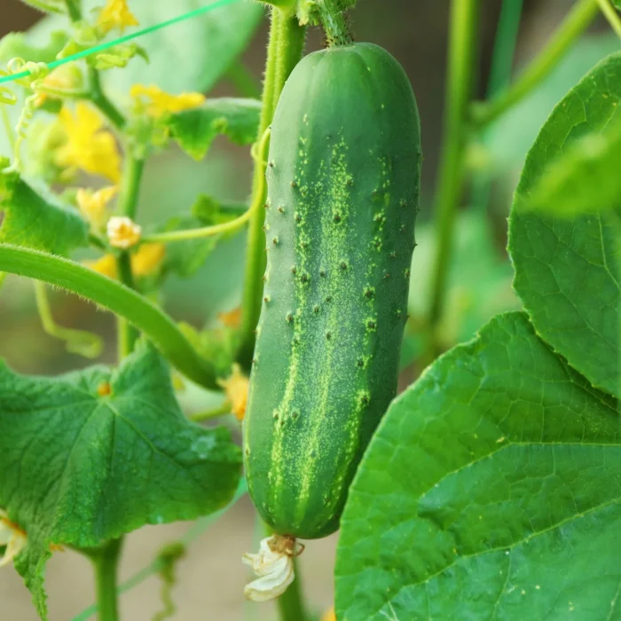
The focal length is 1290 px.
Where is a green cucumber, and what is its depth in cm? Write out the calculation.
Position in the image: (329, 281)
Endpoints: (301, 537), (361, 43)
Size in the image = √((361 - 301)² + (537 - 43)²) = 498 px
True size ≈ 12.3 cm
Depth = focal length × true size / size in the image = 1290 × 12.3 / 498 = 31.9 cm
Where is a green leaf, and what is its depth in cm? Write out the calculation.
Position in the image: (216, 124)
Endpoints: (171, 134), (260, 113)
Size in the image = √((260 - 171)² + (134 - 113)²) = 91 px
True size ≈ 2.7 cm
Depth = focal length × true size / size in the image = 1290 × 2.7 / 91 = 38.3 cm
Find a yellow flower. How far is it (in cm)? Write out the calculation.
Position in the image: (88, 144)
Endpoints: (64, 106), (115, 183)
Size in the image = √((115 - 64)² + (183 - 106)²) = 92 px
True size ≈ 3.0 cm
Depth = focal length × true size / size in the image = 1290 × 3.0 / 92 = 42.1 cm
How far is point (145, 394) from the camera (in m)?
0.363
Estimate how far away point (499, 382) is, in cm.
31.5
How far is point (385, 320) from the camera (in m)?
0.319
